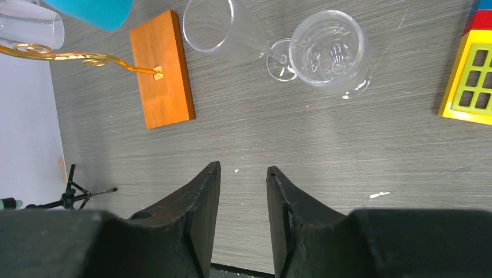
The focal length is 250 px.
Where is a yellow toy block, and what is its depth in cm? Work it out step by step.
Location: (477, 40)
Endpoints: (465, 35), (465, 120)
Span in pixels = 120 - 35 = 85 px
Physical span ≈ 9.5 cm
Depth = focal length * physical span / span in pixels = 250 * 9.5 / 85 = 27.9 cm
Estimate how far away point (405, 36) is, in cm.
32.2
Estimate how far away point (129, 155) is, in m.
0.596
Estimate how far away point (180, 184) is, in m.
0.530
